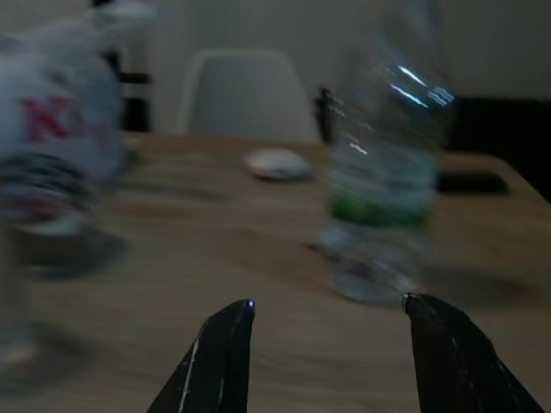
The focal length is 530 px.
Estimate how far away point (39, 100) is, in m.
0.435
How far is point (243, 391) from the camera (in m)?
0.091
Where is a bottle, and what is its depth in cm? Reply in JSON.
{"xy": [393, 107], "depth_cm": 29.5}
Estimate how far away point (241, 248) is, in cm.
40.8
